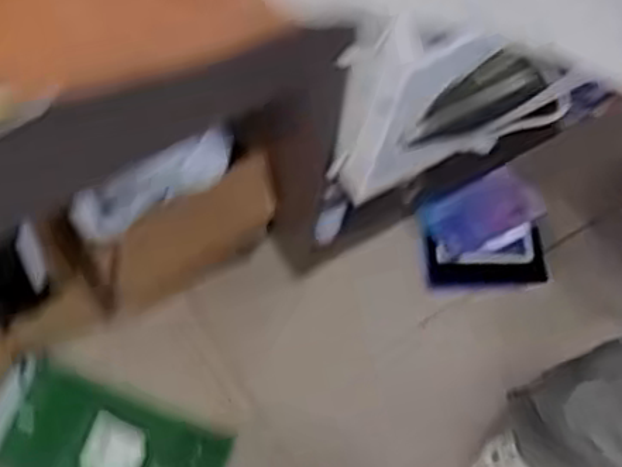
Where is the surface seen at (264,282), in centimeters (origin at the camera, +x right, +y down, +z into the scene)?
(-7.4, 7.3, 138.7)

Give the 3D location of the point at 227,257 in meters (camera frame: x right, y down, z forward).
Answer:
(-0.128, 0.035, 1.367)

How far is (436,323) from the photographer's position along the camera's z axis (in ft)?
4.624

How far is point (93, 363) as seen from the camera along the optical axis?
132.4cm

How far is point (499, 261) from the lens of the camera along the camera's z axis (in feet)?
4.669

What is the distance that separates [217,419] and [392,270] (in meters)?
0.342

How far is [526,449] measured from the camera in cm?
130.9

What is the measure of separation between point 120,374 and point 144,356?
0.044 metres

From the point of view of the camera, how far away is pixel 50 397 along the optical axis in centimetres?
131.0

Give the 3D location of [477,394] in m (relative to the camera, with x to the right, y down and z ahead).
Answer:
(0.233, 0.230, 1.394)

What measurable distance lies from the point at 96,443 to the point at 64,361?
0.416ft

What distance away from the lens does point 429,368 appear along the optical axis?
4.585 ft

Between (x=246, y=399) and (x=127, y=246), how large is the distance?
331mm

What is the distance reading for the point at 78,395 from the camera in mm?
1324

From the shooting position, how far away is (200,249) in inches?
48.94

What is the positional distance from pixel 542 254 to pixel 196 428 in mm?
572

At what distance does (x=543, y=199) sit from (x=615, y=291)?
16.4 centimetres

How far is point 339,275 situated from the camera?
1401mm
